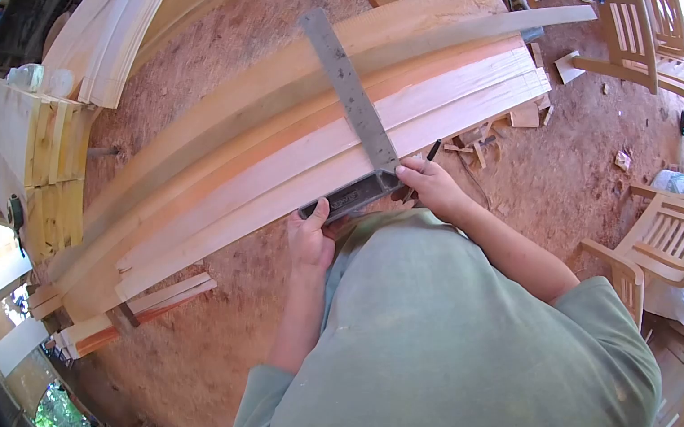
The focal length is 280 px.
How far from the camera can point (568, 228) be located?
128.9 centimetres

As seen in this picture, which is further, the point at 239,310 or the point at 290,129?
the point at 239,310

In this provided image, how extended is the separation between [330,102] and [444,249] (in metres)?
0.316

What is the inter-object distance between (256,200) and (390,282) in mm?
286

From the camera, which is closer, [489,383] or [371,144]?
[489,383]

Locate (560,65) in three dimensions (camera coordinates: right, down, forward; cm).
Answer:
(123.3, -84.1, 103.1)

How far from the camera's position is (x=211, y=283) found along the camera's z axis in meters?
1.449

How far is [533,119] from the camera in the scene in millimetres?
1143

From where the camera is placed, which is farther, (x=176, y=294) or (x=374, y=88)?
(x=176, y=294)

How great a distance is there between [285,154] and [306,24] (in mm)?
230

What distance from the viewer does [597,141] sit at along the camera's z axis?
3.692 feet

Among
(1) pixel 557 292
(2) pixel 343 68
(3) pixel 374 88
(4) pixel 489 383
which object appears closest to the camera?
(4) pixel 489 383

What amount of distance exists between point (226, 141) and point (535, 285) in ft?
1.891

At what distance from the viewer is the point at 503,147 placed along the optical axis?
1226mm

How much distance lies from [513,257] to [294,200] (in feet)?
1.197

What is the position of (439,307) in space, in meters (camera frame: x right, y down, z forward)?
(0.096, 0.097, 0.256)

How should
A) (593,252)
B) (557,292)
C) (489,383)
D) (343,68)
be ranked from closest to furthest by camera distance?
(489,383)
(557,292)
(343,68)
(593,252)

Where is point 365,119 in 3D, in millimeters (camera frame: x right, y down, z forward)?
(37, -152, 430)

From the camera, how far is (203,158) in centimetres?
48.7

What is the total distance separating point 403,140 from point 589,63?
5.523 feet

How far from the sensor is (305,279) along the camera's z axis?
17.26 inches

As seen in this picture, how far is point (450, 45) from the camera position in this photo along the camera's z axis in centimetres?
43.0

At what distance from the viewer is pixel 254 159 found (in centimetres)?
47.5
